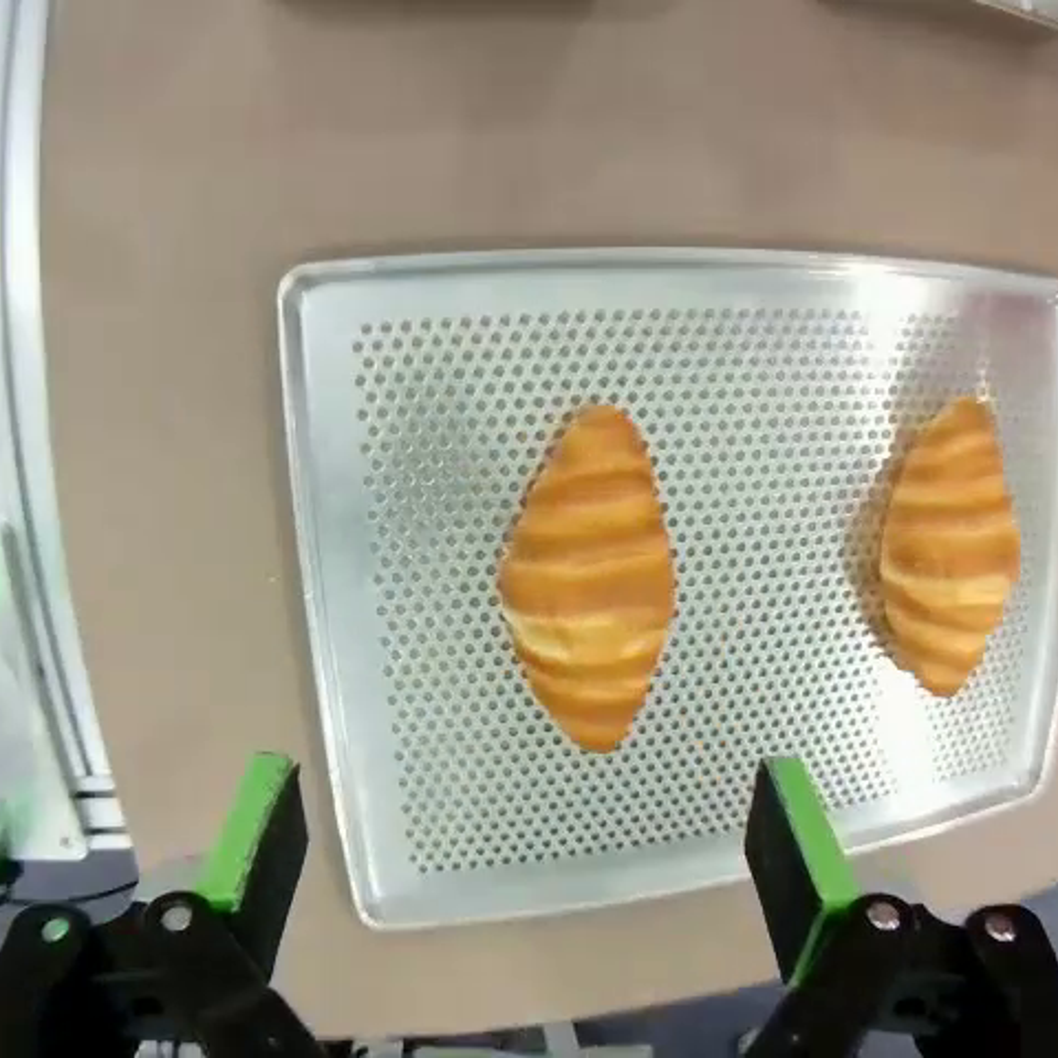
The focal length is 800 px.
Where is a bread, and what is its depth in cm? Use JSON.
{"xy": [587, 567], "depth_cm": 30.2}
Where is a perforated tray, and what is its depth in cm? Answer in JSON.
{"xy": [774, 375], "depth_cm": 34.2}
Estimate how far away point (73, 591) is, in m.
0.318
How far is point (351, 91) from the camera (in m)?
0.293
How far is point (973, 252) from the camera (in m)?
0.343
